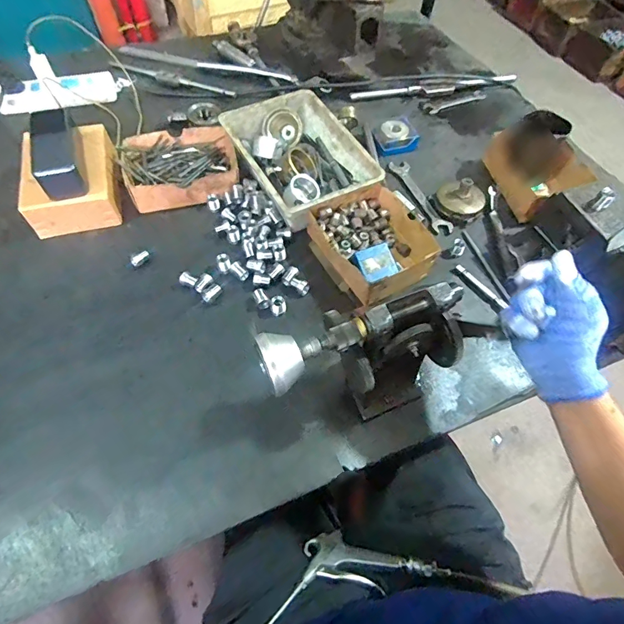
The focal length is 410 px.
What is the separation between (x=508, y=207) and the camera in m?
0.69

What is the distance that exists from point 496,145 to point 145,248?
0.62m

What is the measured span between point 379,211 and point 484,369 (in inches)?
10.80

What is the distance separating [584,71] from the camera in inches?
85.37

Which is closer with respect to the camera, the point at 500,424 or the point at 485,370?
the point at 485,370

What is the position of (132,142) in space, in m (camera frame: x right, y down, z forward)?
(-0.288, -0.271, 0.653)

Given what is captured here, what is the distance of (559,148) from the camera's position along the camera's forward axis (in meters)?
0.68

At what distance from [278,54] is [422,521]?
0.98 m

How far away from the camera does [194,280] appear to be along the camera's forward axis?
22.09 inches

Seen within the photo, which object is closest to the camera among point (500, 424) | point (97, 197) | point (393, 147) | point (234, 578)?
point (234, 578)

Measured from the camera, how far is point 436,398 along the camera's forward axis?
505 mm

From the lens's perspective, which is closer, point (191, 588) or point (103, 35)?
point (191, 588)

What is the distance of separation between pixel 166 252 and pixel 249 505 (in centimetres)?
36.4

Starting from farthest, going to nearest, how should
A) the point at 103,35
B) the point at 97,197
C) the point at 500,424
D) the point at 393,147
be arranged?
the point at 103,35 → the point at 500,424 → the point at 393,147 → the point at 97,197

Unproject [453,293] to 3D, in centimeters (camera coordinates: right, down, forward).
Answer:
(13.0, -1.7, 37.3)

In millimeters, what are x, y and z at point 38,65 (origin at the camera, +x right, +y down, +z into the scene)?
(-482, -434, 717)

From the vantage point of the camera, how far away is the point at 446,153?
75.1 cm

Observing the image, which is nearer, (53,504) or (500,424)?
(53,504)

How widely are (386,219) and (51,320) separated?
487 millimetres

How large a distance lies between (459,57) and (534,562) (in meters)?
1.20

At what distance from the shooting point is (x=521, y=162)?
72.4 centimetres

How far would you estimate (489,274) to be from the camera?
24.02 inches

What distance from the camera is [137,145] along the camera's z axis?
653mm
